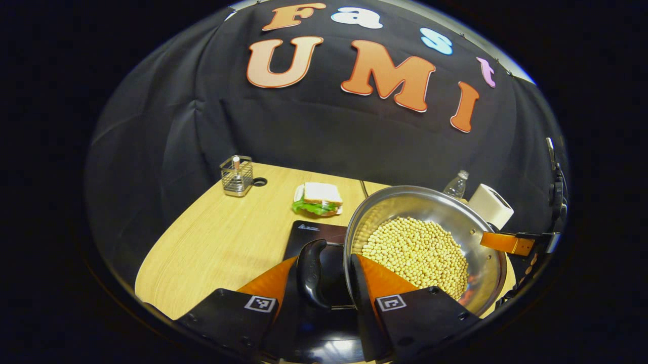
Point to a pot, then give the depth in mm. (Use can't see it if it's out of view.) (x=424, y=242), 216 mm
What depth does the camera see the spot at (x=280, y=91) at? ~529 mm
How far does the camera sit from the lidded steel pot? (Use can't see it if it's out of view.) can't see it
